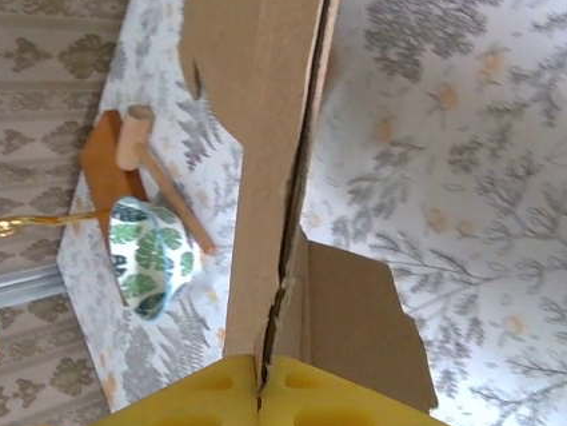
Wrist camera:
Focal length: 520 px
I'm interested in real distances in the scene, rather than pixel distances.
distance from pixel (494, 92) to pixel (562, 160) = 4.7 centimeters.
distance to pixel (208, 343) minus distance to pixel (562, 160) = 28.2 centimeters.
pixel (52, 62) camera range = 57.7 centimeters.
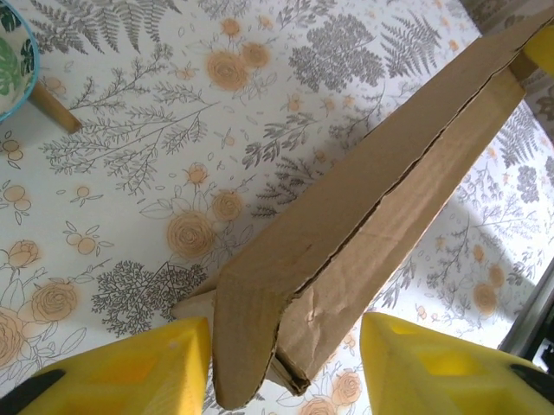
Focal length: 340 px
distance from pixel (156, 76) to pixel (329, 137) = 18.6 centimeters.
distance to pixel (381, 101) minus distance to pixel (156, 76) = 11.6 centimeters.
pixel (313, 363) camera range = 12.6 centimeters.
